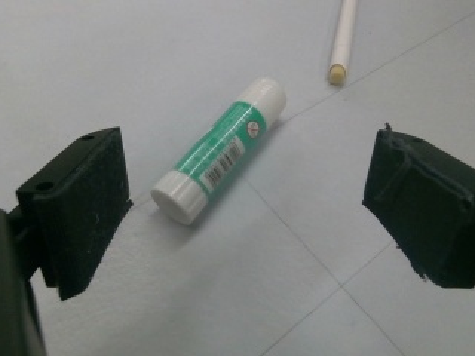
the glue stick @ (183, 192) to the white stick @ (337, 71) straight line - 5.5 inches.
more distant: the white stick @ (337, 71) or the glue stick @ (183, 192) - The white stick.
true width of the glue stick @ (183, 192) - 0.8 inches.
